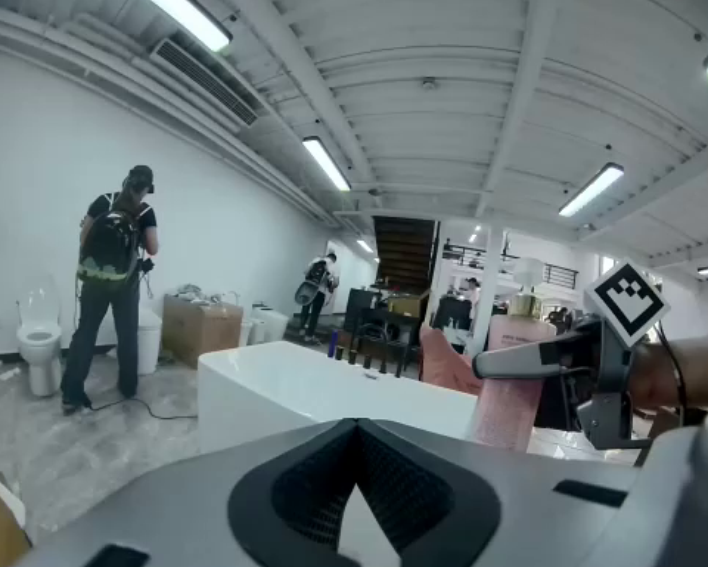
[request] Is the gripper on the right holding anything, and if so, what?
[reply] It is holding a pink bottle with a gold-coloured neck.
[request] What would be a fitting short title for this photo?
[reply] Robot gripper in a bathroom-fixture workspace
[request] Which sits further from the lens, the pink bottle at column 508, row 414 or the surface at column 536, row 173?
[reply] the surface at column 536, row 173
[request] Could you check which is nearer to the camera, the surface at column 382, row 380 or the surface at column 258, row 327?
[reply] the surface at column 382, row 380
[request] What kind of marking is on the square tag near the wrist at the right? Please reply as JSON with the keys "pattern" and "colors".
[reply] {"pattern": "blocky fiducial-style marker", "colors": ["black", "white"]}
